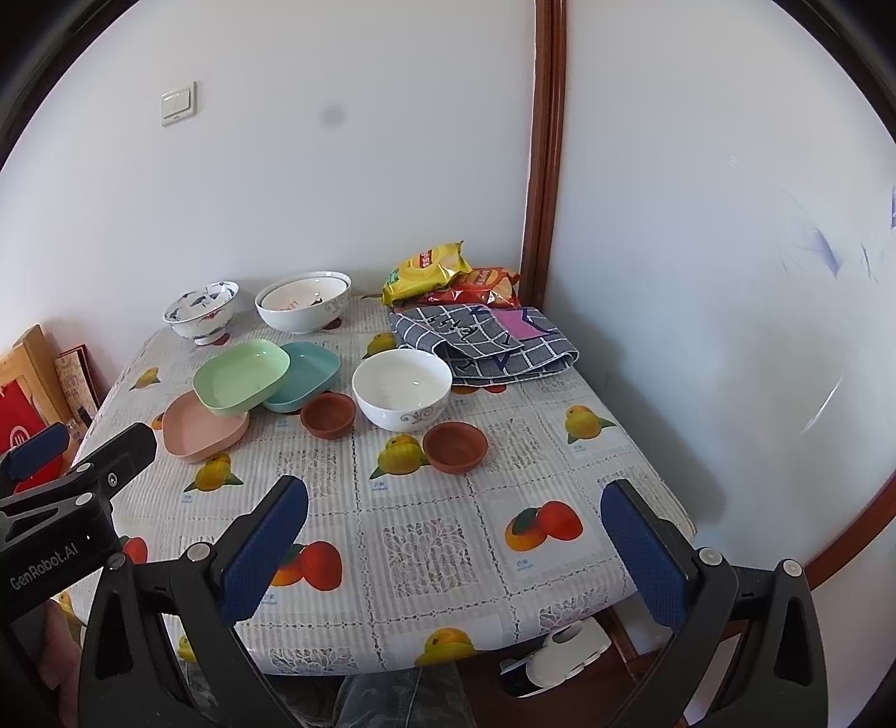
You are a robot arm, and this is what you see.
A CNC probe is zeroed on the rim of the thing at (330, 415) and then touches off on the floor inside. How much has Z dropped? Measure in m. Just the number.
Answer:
0.017
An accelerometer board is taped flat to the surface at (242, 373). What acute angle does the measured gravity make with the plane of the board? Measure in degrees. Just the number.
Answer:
77
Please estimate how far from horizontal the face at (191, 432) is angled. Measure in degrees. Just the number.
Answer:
3
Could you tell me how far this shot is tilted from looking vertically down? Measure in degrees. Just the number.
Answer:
54
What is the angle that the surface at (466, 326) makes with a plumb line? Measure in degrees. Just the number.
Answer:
71
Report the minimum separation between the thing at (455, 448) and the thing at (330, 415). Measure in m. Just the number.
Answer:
0.091
